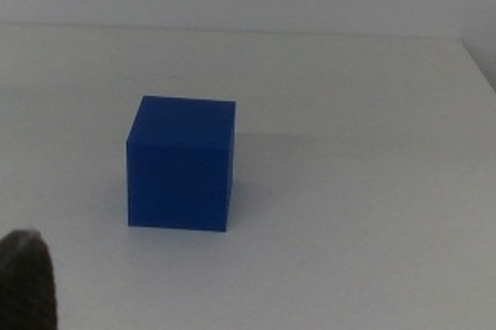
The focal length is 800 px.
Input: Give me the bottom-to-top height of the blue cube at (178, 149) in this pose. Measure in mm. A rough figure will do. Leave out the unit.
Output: 52
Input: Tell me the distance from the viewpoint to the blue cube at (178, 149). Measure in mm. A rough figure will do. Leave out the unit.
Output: 393
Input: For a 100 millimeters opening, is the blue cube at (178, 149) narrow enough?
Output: yes
